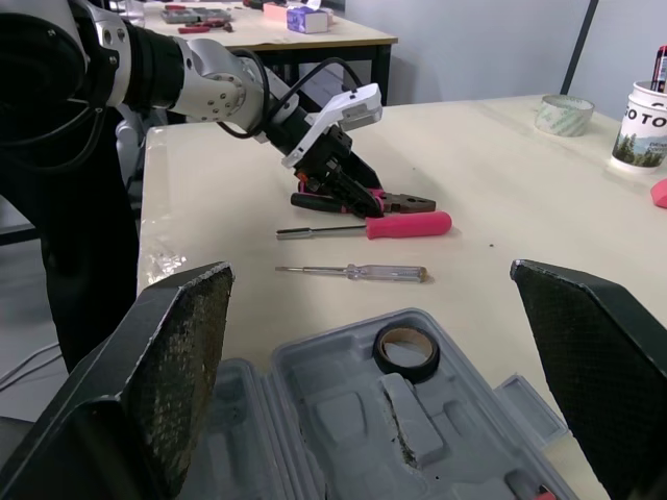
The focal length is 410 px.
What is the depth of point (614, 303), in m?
0.069
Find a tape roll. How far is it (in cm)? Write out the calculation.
Pixel: (394, 333)
Endpoints: (375, 341), (438, 364)
Size in pixels = √((438 - 375)² + (364 - 341)²) = 67 px
Real size ≈ 4.4 cm
Distance = focal length × real size / size in pixels = 410 × 4.4 / 67 = 26.9 cm
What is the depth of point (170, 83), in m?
0.329
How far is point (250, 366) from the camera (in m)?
0.260
